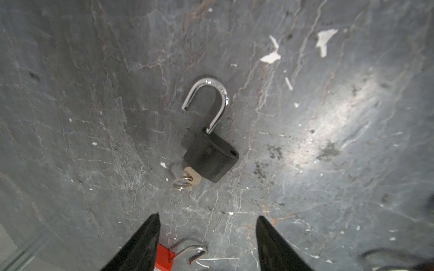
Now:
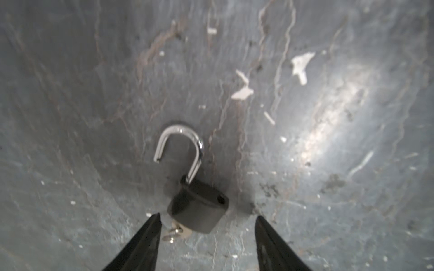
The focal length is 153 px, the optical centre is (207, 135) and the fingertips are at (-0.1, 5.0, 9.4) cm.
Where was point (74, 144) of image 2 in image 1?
[110, 85]
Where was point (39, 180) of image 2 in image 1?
[67, 117]
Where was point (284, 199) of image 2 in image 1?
[285, 161]
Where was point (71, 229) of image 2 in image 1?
[86, 170]
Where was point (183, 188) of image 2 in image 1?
[203, 135]
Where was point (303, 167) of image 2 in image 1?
[307, 134]
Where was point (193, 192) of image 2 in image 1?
[212, 141]
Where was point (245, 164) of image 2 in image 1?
[259, 125]
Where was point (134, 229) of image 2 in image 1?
[145, 177]
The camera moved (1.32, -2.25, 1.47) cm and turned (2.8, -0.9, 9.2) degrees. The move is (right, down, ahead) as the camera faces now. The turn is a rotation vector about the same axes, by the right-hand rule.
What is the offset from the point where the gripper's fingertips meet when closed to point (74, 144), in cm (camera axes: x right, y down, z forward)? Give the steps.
Match in image 1: (110, 85)
Lens distortion: small, but non-square pixels can throw off triangulation
Depth by eye ≈ 9.9 cm
Right of the camera = (x − centre x) × depth / focal length = (74 − 207) × 9.9 / 153 = -8.6 cm
Down from the camera = (y − centre y) × depth / focal length = (144 − 135) × 9.9 / 153 = 0.6 cm
From the fingertips = (right, down, depth) − fingertips = (-8.6, 0.6, 9.9) − (-0.1, 5.0, 9.4) = (-8.5, -4.4, 0.5) cm
Would closing now pinch that exact spot? no
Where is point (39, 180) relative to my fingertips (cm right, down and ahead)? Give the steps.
Match in image 1: (67, 117)
Lens distortion: small, but non-square pixels can throw off triangulation
Depth by eye ≈ 12.2 cm
Right of the camera ≈ -13.5 cm
Down from the camera ≈ 3.3 cm
From the fingertips = (right, down, depth) − fingertips = (-13.5, 3.3, 12.2) − (-0.1, 5.0, 9.4) = (-13.4, -1.7, 2.8) cm
Would closing now pinch that exact spot? no
